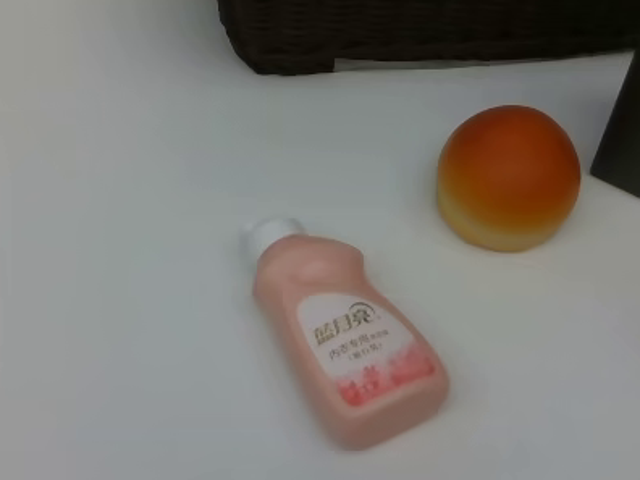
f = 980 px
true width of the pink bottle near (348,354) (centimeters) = 5
